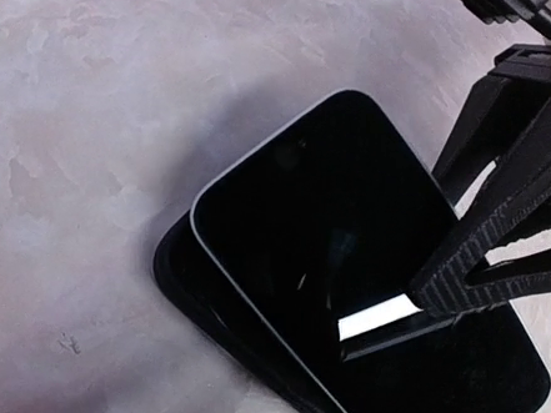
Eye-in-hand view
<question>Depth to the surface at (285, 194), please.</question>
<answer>~13.3 centimeters</answer>
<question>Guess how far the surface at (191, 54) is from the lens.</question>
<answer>~17.8 centimeters</answer>
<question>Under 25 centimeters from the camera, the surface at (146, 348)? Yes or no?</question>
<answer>yes</answer>
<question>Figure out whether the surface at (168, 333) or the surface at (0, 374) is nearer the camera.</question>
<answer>the surface at (0, 374)</answer>
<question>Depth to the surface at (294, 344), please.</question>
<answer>~13.0 centimeters</answer>
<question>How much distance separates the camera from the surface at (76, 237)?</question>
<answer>~13.0 centimeters</answer>
